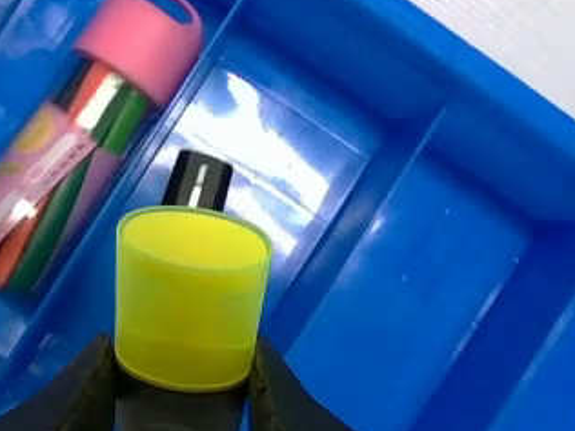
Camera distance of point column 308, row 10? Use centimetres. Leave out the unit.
26.0
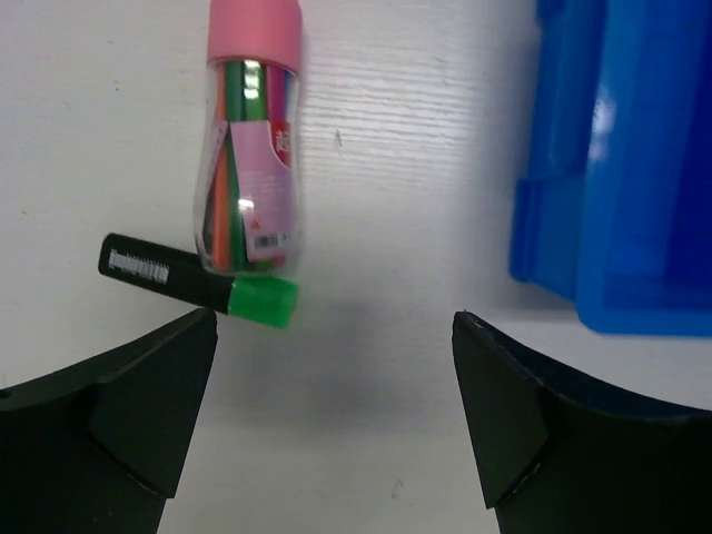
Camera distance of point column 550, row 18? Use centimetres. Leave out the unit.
21.0
